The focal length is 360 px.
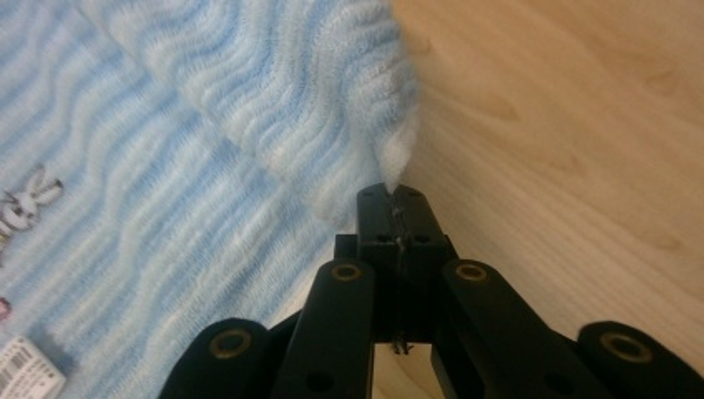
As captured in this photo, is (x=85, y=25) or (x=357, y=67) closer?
(x=357, y=67)

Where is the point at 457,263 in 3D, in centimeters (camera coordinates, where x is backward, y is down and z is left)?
(-7.6, 1.4, -2.2)

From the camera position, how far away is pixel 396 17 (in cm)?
17.5

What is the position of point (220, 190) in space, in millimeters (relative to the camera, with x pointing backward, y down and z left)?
(-148, -4, 54)

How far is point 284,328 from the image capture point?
0.065 meters

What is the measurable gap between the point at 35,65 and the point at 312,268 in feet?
0.561

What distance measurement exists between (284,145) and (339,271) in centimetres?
8.5

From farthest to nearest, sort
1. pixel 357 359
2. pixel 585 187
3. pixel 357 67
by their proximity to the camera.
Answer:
pixel 585 187 > pixel 357 67 > pixel 357 359

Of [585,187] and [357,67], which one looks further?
[585,187]

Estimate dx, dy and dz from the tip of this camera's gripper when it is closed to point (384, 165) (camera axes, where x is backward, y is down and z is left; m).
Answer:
(-0.009, -0.018, -0.002)

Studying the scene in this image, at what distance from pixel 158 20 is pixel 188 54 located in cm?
2.5

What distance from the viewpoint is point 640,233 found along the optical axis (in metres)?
0.149

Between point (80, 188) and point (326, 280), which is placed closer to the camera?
point (326, 280)

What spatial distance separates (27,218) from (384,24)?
17.3 cm

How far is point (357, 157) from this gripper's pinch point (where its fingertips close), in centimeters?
3.0

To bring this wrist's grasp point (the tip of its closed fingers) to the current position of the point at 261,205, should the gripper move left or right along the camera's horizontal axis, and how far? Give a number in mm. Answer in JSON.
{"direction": "left", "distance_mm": 44}

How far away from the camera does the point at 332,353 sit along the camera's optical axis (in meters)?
0.053

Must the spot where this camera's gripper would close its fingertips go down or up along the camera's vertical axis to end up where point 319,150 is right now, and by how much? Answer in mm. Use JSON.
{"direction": "up", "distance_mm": 26}

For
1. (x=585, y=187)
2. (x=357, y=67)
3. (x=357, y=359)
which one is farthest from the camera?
(x=585, y=187)

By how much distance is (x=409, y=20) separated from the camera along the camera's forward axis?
174 millimetres

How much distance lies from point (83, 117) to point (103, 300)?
86 mm

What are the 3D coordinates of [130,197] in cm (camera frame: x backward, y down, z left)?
(-15.5, -0.1, 9.5)

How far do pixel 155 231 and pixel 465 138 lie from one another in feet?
0.451

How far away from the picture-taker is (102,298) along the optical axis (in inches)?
5.58

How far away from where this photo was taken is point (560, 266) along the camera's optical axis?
14.7cm

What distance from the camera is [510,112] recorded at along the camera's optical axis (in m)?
0.162

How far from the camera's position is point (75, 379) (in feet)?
0.472
